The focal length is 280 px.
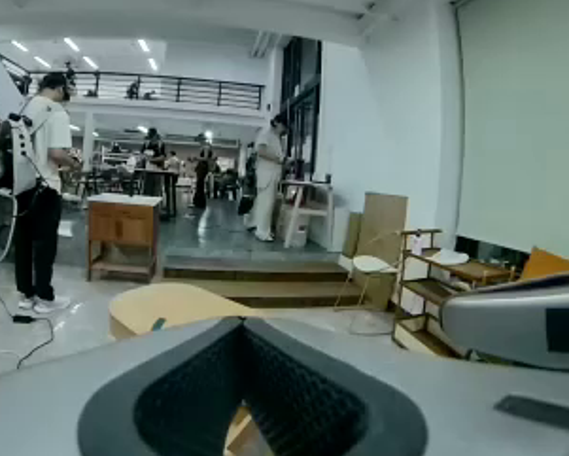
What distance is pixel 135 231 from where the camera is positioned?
2.229 metres

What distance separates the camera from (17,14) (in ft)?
5.497

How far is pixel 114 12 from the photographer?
2.064 metres

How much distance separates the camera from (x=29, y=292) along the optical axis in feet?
5.130

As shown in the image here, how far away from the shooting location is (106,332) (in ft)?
5.202

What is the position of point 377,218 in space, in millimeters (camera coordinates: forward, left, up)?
(2720, -880, 77)

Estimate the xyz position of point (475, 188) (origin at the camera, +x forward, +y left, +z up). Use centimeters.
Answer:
(189.8, -137.3, 24.2)

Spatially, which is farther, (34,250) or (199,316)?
(34,250)

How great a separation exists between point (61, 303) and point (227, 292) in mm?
1279

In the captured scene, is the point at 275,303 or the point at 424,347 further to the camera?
the point at 275,303

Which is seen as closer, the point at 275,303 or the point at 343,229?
the point at 275,303

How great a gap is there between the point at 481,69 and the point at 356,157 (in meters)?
1.588

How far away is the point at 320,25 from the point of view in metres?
2.582

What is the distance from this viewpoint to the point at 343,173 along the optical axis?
3.418 metres

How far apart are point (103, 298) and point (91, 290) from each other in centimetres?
17.2

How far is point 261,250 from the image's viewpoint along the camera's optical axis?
3.050 metres

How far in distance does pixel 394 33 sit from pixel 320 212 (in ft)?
6.487

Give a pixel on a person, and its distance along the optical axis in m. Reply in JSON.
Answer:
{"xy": [40, 193], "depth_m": 1.422}
